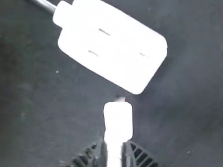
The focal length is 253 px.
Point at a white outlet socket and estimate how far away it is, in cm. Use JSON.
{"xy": [111, 44], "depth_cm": 12.0}
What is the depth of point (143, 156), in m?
0.117
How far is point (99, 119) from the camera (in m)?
0.165
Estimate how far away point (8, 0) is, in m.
0.133
